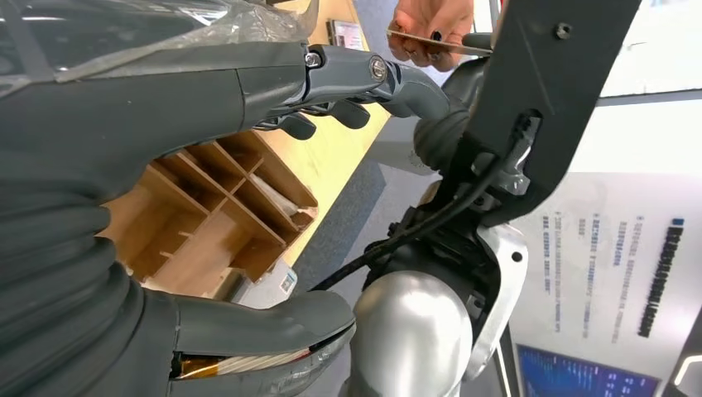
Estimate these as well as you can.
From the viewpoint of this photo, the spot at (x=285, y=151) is 19.7in away.
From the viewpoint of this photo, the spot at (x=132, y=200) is 12.9in away.
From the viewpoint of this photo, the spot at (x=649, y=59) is 93.0in away.
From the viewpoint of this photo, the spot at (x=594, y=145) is 89.0in away.
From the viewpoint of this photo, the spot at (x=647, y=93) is 96.3in away.
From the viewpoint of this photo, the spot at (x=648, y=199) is 81.8in away.
